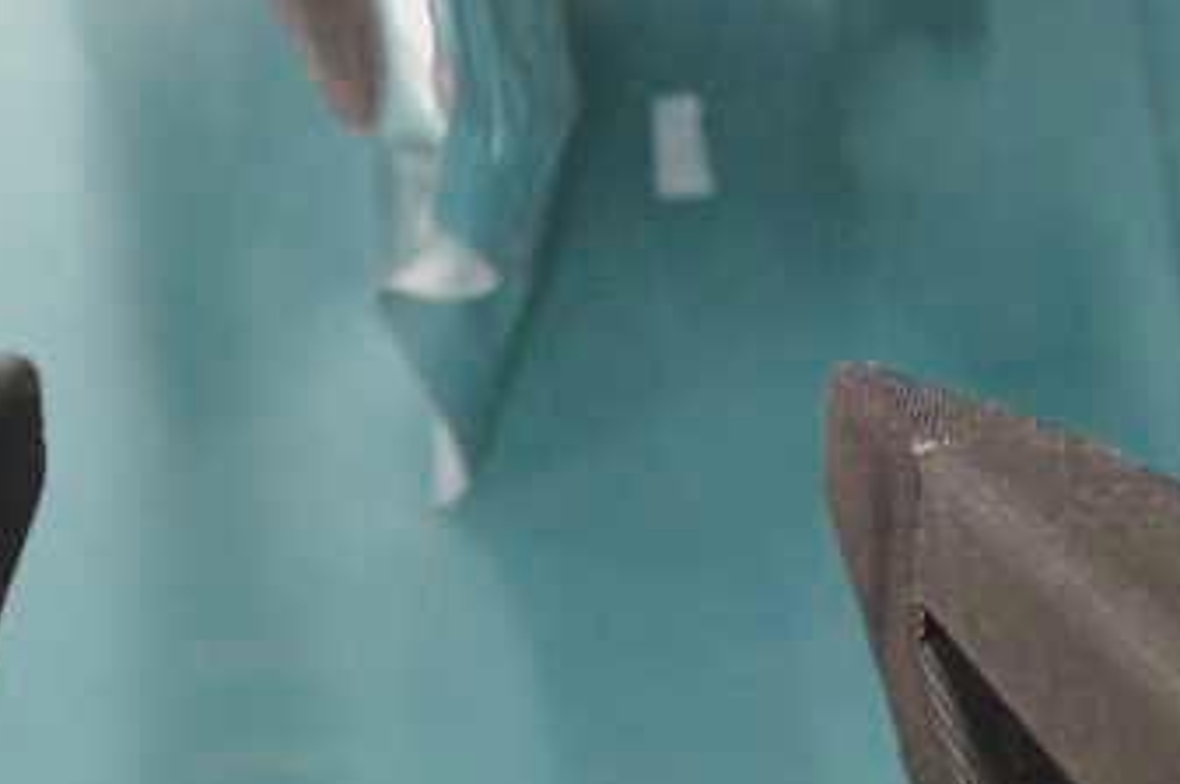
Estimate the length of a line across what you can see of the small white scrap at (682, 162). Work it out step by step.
Physical size ≈ 2.0 cm
Opposite edges: (675, 91), (686, 202)
Size in pixels = √((686 - 675)² + (202 - 91)²) = 112 px
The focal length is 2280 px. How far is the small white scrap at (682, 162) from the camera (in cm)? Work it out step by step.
Distance = focal length × physical size / size in pixels = 2280 × 2.0 / 112 = 40.7 cm
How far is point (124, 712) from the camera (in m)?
0.371
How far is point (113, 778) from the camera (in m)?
0.369
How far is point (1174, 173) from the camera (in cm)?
40.5
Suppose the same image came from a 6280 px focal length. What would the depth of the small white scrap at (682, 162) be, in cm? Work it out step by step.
Distance = focal length × physical size / size in pixels = 6280 × 2.0 / 112 = 112.1 cm
